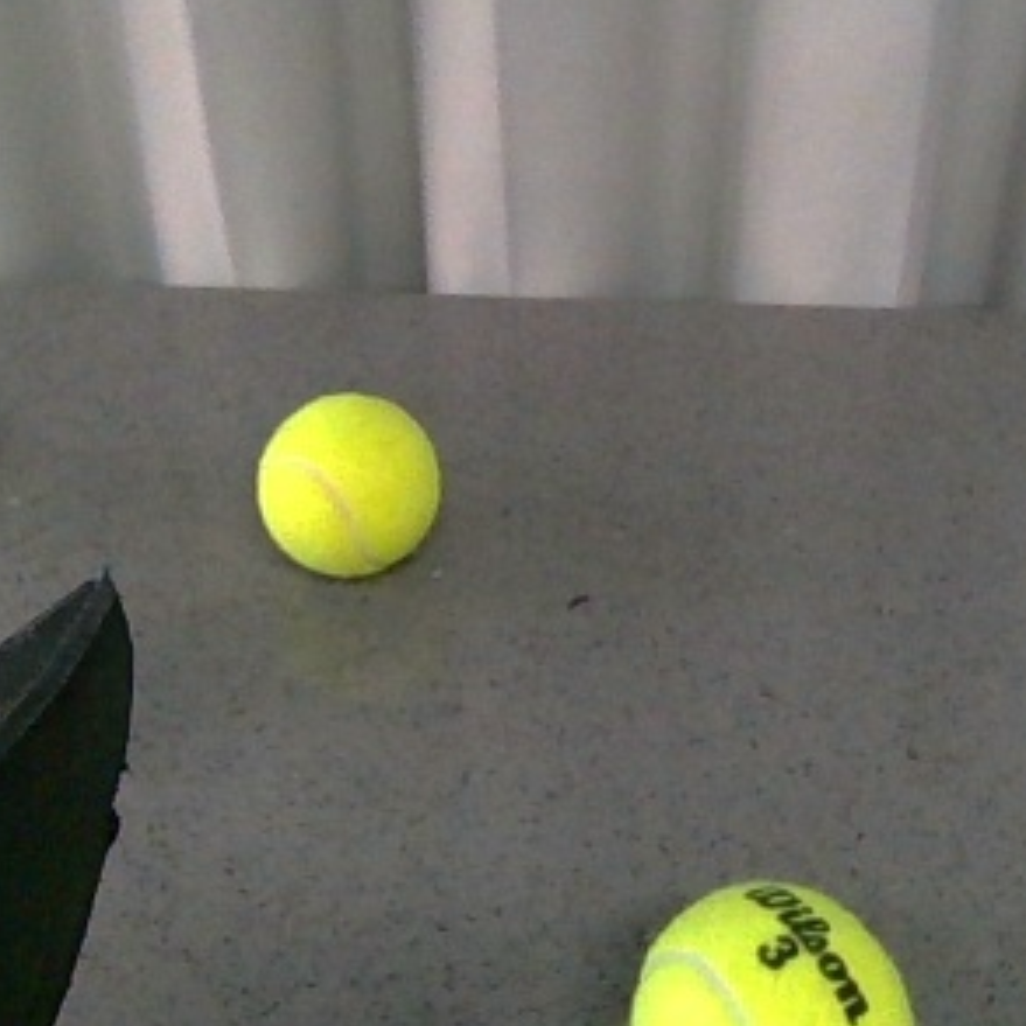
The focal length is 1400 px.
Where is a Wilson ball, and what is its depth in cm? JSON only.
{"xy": [772, 1013], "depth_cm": 31.6}
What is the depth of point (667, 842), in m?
0.430
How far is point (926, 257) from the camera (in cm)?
73.7
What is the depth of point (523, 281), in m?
0.732
